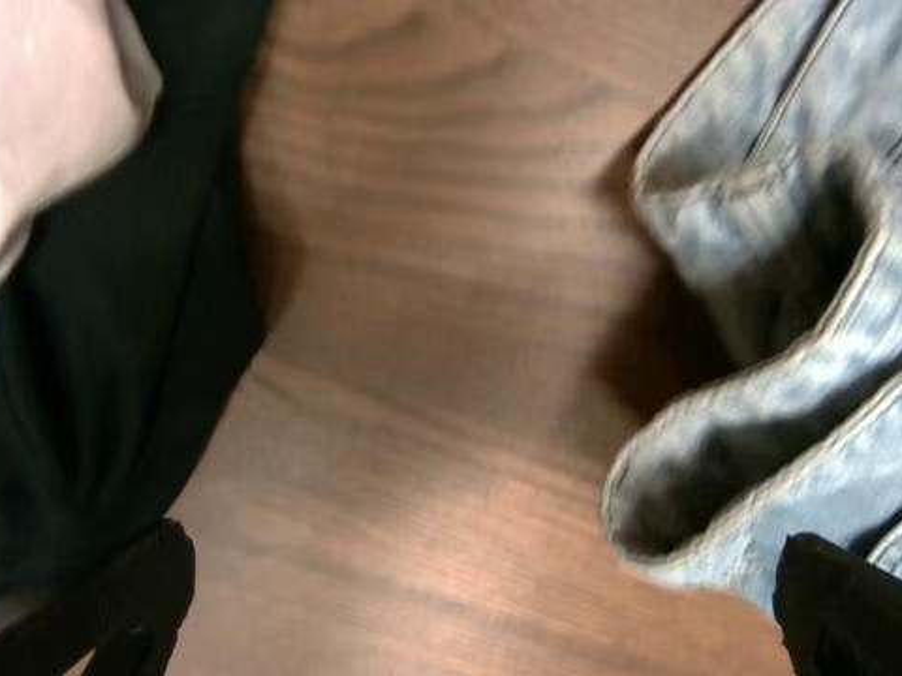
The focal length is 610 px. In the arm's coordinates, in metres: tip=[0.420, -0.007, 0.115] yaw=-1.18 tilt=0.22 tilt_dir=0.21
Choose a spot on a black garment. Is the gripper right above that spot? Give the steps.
Black garment: pixel (117, 329)
Where the gripper would land: (472, 353)
Error right in the image ≈ -0.105 m
Error up in the image ≈ 0.016 m
Image right, in the arm's axes = (cos(yaw), sin(yaw)) = (cos(-1.18), sin(-1.18)) = (0.381, -0.925)
Image up, in the arm's axes = (-sin(yaw), cos(yaw)) = (0.925, 0.381)
Move = error right × image right + error up × image up = -0.105 × (0.381, -0.925) + 0.016 × (0.925, 0.381) = (-0.025, 0.103) m
Target = tip + move = (0.420, -0.007) + (-0.025, 0.103) = (0.395, 0.096) m
Length of the move = √((-0.025)² + 0.103²) = 0.106 m
Lined up (within 0.02 m)? 0.106 ≥ 0.02, so no
